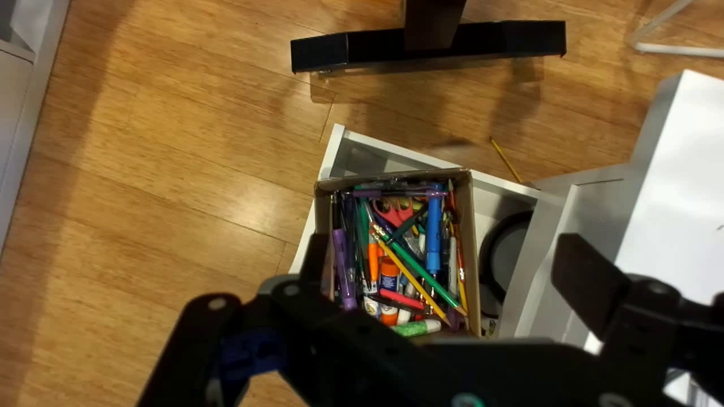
depth reading for the surface at (x=231, y=47) - 110 cm
the blue marker seen at (x=433, y=235) depth - 55 cm
the slimmer purple pen seen at (x=396, y=194) depth (from camera) - 55 cm
